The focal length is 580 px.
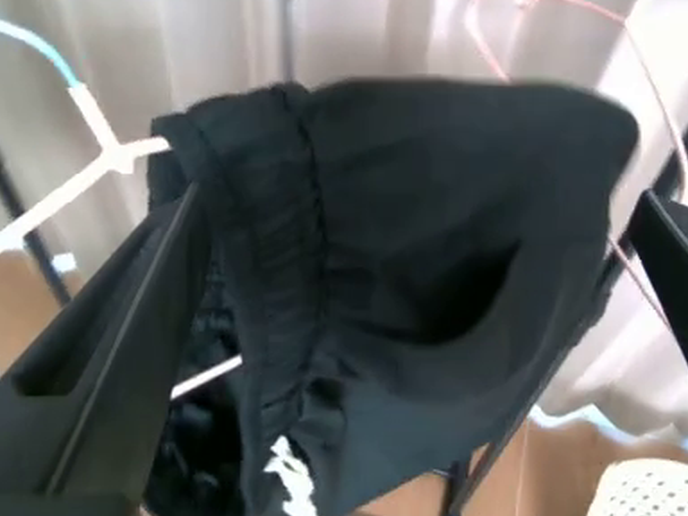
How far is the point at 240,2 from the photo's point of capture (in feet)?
2.453

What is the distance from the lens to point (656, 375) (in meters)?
1.124

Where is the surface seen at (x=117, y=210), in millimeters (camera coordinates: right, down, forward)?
(-440, -94, 1147)

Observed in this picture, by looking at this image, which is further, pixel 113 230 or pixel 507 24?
pixel 113 230

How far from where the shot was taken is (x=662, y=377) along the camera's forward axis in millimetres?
1123

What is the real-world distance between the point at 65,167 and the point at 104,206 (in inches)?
3.98

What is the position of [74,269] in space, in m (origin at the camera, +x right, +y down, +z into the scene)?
(-0.633, 0.026, 1.396)

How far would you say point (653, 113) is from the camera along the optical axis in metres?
0.696

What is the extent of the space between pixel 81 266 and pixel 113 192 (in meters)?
0.357

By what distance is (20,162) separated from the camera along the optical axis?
1.145 meters

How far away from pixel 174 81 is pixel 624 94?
0.636m

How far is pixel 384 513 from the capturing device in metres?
1.232

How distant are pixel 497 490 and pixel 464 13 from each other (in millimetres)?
1022

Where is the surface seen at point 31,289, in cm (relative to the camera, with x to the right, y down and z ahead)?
(-78.9, 7.8, 150.6)

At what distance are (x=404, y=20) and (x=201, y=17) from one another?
278mm

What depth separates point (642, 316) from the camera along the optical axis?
3.294ft

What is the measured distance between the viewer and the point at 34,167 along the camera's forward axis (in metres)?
1.147

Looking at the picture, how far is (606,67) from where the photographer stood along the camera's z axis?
0.674 meters

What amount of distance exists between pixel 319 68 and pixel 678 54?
1.484ft
